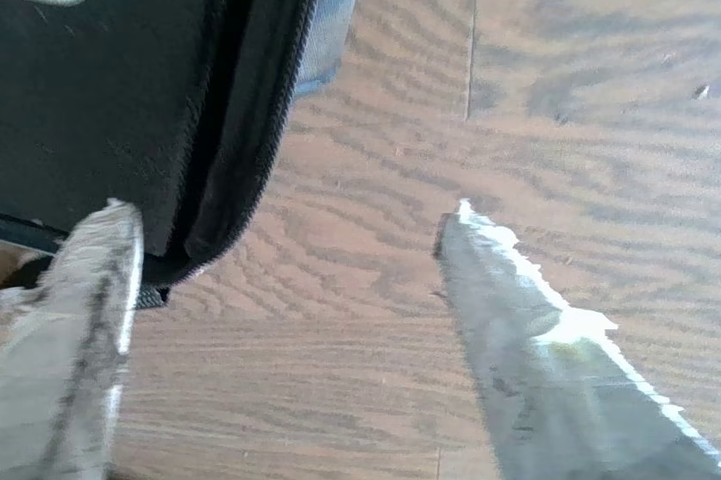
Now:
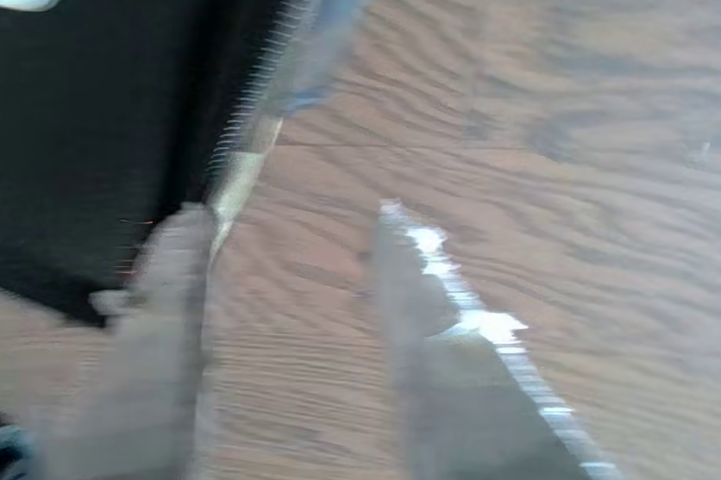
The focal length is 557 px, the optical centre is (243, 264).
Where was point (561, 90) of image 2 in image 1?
[558, 51]
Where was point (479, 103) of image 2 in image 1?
[481, 73]
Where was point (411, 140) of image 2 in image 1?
[420, 115]
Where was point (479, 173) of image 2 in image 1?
[489, 141]
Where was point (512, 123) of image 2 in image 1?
[515, 89]
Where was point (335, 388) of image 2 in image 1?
[369, 370]
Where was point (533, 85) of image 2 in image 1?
[531, 50]
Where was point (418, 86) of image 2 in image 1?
[421, 62]
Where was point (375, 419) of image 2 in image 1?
[411, 399]
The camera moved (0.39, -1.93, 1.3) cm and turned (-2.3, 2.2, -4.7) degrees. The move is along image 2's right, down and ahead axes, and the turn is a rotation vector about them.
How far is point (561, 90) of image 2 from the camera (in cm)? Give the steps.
Match in image 1: (558, 51)
Lens distortion: small
Corrected for the turn = (558, 51) rotated by (2.3, -2.2, 4.7) degrees = (552, 56)
Disparity in y = 56 − 90 = -34 px
Pixels from centre = 56 − 264 = -208 px
Depth = (focal length × move down − pixels from centre × move ahead) ÷ disparity = (557 × (-1.93) − (-208) × 1.3) ÷ (-34) = (-1075.01 − (-270.4)) ÷ (-34) = -804.61 ÷ (-34) = 23.7 cm
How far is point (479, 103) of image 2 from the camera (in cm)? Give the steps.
Match in image 1: (481, 73)
Lens distortion: small
Corrected for the turn = (481, 73) rotated by (2.3, -2.2, 4.7) degrees = (475, 70)
Disparity in y = 70 − 103 = -33 px
Pixels from centre = 70 − 264 = -194 px
Depth = (focal length × move down − pixels from centre × move ahead) ÷ disparity = (557 × (-1.93) − (-194) × 1.3) ÷ (-33) = (-1075.01 − (-252.2)) ÷ (-33) = -822.81 ÷ (-33) = 24.9 cm
